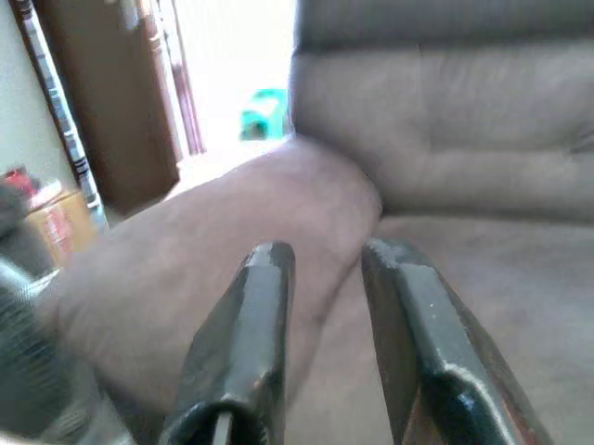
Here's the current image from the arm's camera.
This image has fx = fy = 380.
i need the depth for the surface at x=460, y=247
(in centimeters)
~55.2 cm.

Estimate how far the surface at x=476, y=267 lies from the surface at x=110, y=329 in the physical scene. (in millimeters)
~438 mm.

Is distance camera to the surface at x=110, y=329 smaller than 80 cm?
Yes.

